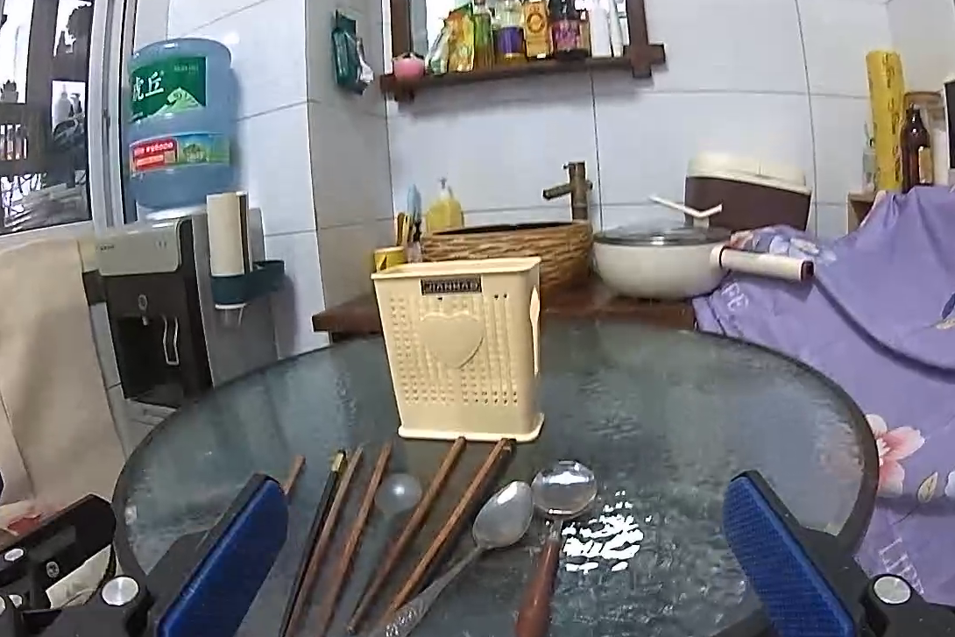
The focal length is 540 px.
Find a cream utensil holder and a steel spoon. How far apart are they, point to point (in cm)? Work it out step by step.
Cream utensil holder: pixel (466, 355), depth ≈ 46.5 cm
Steel spoon: pixel (495, 526), depth ≈ 33.0 cm
Difference in the image plane ≈ 10.5 cm
Depth difference = 46.5 - 33.0 = 13.5 cm
Total distance = √(difference in the image plane² + depth difference²) = √(10.5² + 13.5²) = 17.1 cm
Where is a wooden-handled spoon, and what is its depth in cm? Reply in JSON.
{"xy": [548, 561], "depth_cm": 29.1}
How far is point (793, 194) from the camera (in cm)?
105.3
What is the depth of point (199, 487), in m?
0.405
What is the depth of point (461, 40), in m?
1.289
